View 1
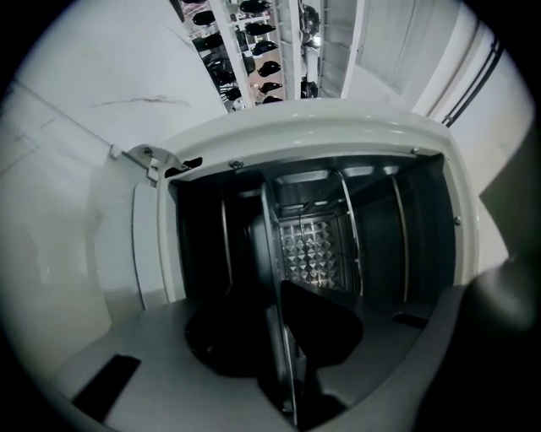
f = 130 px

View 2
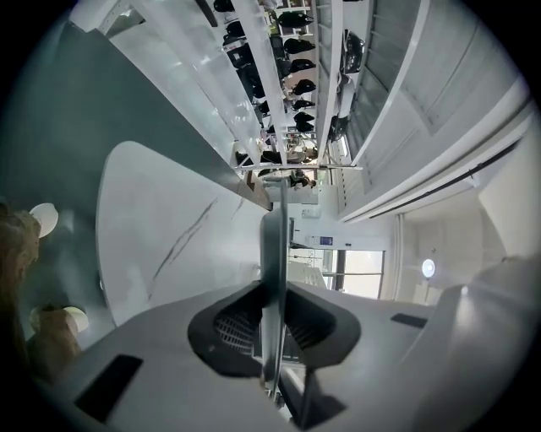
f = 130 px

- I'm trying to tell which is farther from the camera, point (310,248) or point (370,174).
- point (310,248)
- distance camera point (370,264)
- 3951 mm
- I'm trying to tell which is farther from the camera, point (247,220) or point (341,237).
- point (341,237)
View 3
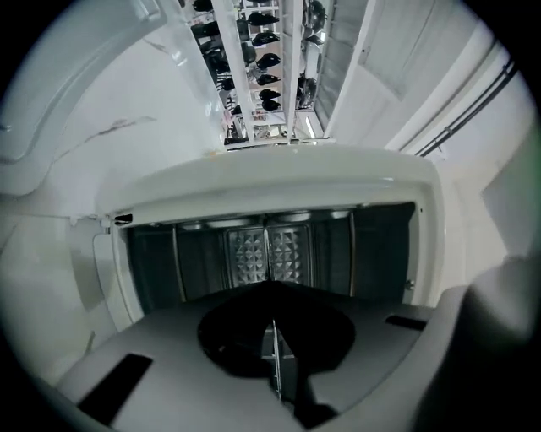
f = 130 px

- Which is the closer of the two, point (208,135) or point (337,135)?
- point (208,135)
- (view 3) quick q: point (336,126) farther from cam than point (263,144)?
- yes
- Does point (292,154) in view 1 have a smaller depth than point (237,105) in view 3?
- yes
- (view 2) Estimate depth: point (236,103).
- 1026 mm
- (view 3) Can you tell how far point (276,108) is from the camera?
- 1403 mm
